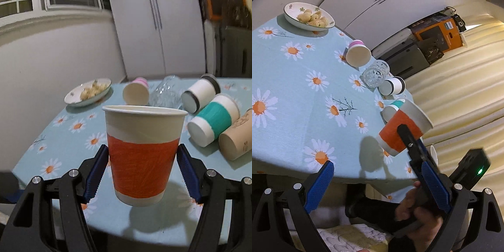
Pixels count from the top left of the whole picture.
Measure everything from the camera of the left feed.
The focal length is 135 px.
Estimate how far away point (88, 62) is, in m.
1.008
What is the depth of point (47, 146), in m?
0.305
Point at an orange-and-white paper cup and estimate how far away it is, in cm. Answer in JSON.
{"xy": [143, 159], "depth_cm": 9.5}
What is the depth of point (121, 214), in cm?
15.3
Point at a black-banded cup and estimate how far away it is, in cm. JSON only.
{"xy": [200, 95], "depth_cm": 28.5}
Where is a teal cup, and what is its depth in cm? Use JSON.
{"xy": [213, 119], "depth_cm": 20.2}
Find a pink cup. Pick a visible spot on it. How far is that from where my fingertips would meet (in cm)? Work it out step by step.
Where the fingertips would meet: at (142, 151), depth ≈ 12.9 cm
Pink cup: at (135, 93), depth ≈ 36.0 cm
Forward = object depth - fingertip depth = 36.0 - 12.9 = 23.1 cm
Right of the fingertips ≈ -1.6 cm
Down from the fingertips ≈ -9.1 cm
Distance = √(forward² + right² + down²) = √(23.1² + (-1.6)² + (-9.1)²) = 24.9 cm
